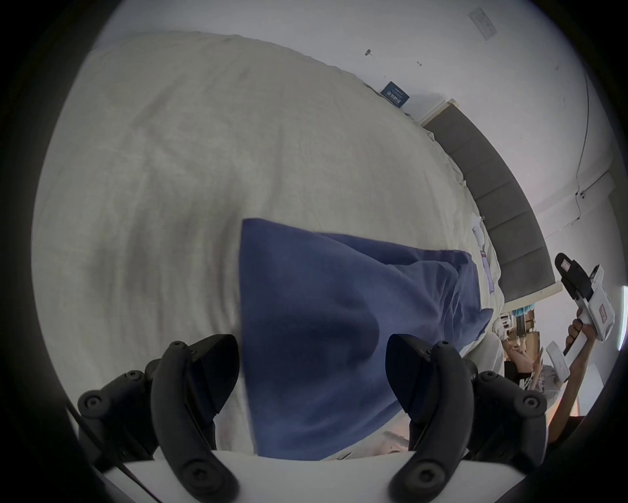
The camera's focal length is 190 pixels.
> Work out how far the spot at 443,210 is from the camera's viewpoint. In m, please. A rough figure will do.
0.38 metres
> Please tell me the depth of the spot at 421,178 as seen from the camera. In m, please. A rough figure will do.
0.36 metres
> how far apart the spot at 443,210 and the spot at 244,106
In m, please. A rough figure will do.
0.46 metres
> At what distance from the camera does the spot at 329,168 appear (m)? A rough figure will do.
0.19 metres
